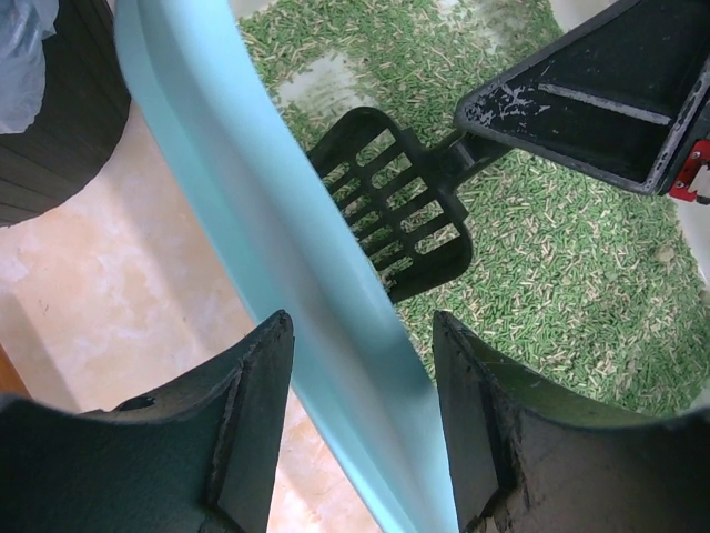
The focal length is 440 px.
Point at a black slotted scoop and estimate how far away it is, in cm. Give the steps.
Pixel: (403, 213)
Opposite edges: (362, 108), (459, 275)
Size in the image = sqrt((459 - 362)^2 + (275 - 108)^2) = 193 px
True size ≈ 9.7 cm
Distance = focal length * true size / size in the image = 440 * 9.7 / 193 = 22.1 cm
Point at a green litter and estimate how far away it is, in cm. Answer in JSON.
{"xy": [582, 285], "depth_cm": 30.1}
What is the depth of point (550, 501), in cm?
6.1
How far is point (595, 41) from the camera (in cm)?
14.4
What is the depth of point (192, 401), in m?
0.076
